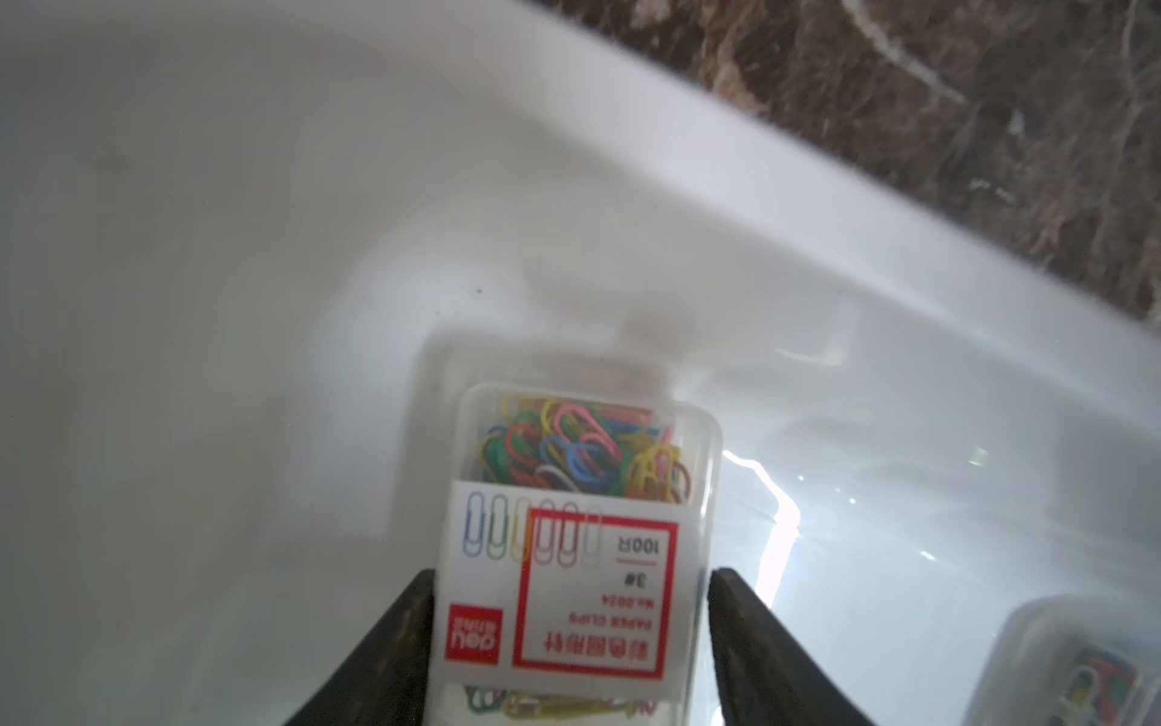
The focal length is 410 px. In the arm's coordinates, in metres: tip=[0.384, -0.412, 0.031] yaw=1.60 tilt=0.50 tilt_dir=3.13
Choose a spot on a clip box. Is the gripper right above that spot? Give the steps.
Clip box: at (579, 534)
Where the gripper would land: (576, 592)
Gap right in the image ≈ 0.001 m
Gap up in the image ≈ 0.020 m
Image right, in the arm's axes = (cos(yaw), sin(yaw)) = (cos(1.60), sin(1.60)) = (-0.029, 1.000)
Image up, in the arm's axes = (-sin(yaw), cos(yaw)) = (-1.000, -0.029)
Move = gap right × image right + gap up × image up = 0.001 × (-0.029, 1.000) + 0.020 × (-1.000, -0.029) = (-0.020, 0.000) m
Target = tip + move = (0.384, -0.412) + (-0.020, 0.000) = (0.364, -0.412) m
Length of the move = √((-0.020)² + 0.000²) = 0.02000 m
Lined up (within 0.02 m)? 0.02000 ≥ 0.02, so no
